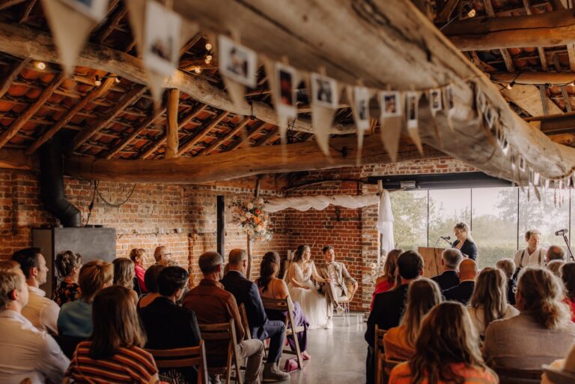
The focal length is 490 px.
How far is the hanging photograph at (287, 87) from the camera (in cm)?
154.5
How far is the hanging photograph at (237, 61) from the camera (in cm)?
135.3
